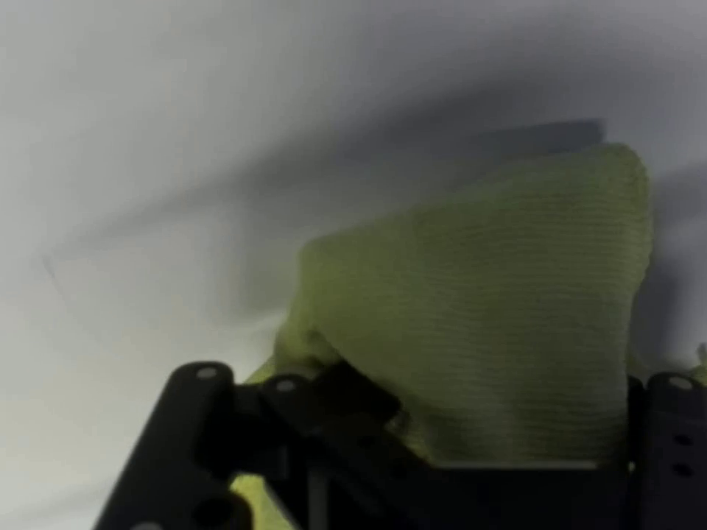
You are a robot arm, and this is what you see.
Q1. Depth reading at the thin yellow-green cloth towel located at x=503, y=316?
A1. 12.6 centimetres

Q2. If you measured straight from point x=124, y=154 to the thin yellow-green cloth towel located at x=503, y=316 with a ruler, what would you get?
A2. 11.1 centimetres

Q3. What distance is point x=152, y=229 from the camera at?
A3. 15.7 centimetres

Q4. What distance is there between point x=152, y=229 and point x=75, y=370?
A4. 5.8 centimetres

Q5. Estimate the distance that separates point x=116, y=282 and point x=550, y=431.
A5. 12.8 centimetres

Q6. How far does point x=34, y=140 lie from the point of view of this shot?
A6. 15.2 centimetres

